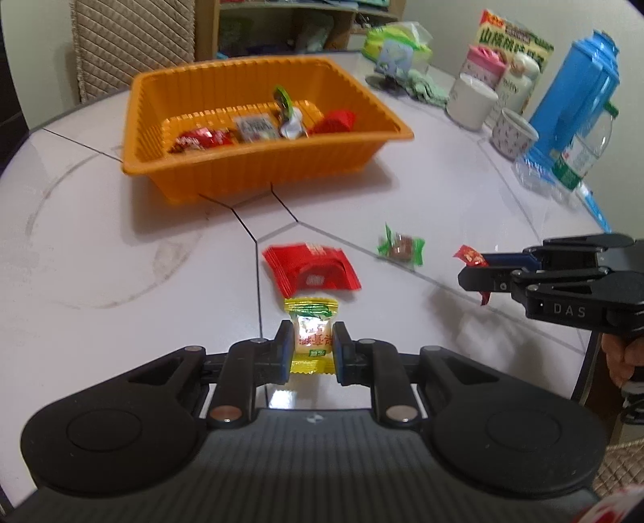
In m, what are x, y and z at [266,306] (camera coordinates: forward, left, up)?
(0.224, 0.037, -0.039)

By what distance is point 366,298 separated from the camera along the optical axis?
0.244m

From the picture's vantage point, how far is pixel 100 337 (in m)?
0.179

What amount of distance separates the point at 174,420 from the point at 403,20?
1.585 m

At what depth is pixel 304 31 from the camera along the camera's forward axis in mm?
1108

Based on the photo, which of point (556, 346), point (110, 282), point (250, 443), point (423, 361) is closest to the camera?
point (250, 443)

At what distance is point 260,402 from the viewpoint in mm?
184

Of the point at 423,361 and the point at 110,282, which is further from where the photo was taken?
the point at 110,282

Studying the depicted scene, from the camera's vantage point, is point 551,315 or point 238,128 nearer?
point 551,315

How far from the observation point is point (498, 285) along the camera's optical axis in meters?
0.180

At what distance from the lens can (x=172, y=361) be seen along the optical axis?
0.281 ft

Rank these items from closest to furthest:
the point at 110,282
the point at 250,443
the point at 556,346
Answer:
the point at 250,443 → the point at 110,282 → the point at 556,346

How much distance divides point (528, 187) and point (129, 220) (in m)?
0.577

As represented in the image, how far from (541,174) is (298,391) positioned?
51.5cm

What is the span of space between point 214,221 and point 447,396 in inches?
9.39

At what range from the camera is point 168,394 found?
6.3cm

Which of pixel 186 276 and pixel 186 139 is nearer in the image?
pixel 186 276

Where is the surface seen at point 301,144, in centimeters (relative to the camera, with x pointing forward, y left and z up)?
(23.4, 1.2, 9.0)

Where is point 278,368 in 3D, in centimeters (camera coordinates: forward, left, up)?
(9.6, 1.3, -3.8)

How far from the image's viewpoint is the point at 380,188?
0.325 metres

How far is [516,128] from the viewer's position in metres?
0.403

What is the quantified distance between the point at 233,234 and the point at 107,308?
12.7 centimetres

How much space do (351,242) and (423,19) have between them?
134.9 cm
